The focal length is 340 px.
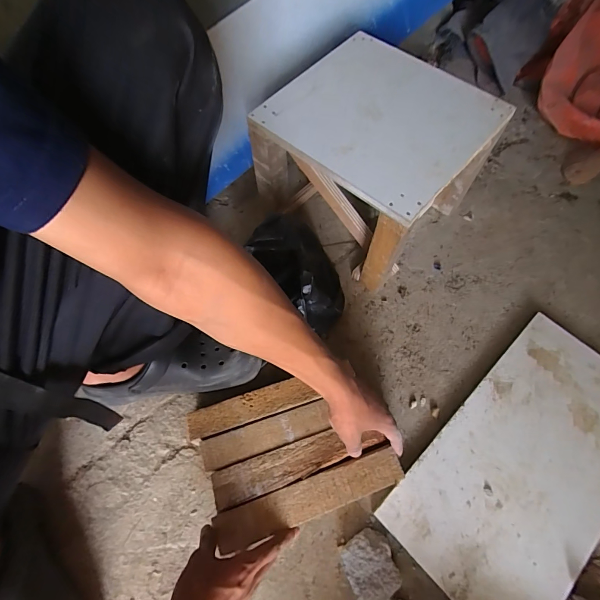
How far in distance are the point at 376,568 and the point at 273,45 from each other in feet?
2.918

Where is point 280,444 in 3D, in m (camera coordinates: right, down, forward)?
(-0.026, 0.199, 0.469)

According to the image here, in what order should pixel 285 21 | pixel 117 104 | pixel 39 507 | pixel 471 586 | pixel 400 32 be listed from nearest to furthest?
pixel 117 104
pixel 471 586
pixel 39 507
pixel 285 21
pixel 400 32

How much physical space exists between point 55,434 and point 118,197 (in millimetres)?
484

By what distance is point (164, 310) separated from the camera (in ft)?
0.860

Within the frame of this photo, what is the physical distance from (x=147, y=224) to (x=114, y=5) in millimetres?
128

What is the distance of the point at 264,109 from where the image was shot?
496mm

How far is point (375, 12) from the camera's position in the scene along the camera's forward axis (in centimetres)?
71.6

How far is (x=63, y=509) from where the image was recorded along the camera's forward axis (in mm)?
476

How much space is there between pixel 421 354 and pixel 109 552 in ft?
1.753

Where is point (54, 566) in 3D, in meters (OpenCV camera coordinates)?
(-0.320, 0.348, 0.443)

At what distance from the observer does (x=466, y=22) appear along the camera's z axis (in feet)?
2.896

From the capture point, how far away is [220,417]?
1.598 ft

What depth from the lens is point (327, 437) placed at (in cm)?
47.3

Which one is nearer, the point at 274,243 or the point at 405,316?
the point at 274,243

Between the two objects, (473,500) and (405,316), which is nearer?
(473,500)

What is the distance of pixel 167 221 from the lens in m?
0.221

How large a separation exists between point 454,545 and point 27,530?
56.8 centimetres

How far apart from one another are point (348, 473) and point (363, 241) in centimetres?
36.4

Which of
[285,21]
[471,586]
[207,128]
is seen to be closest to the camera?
[207,128]

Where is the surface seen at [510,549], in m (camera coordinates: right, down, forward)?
(0.272, 0.322, 0.441)

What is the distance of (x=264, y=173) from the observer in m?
0.573

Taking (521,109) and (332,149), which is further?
(521,109)
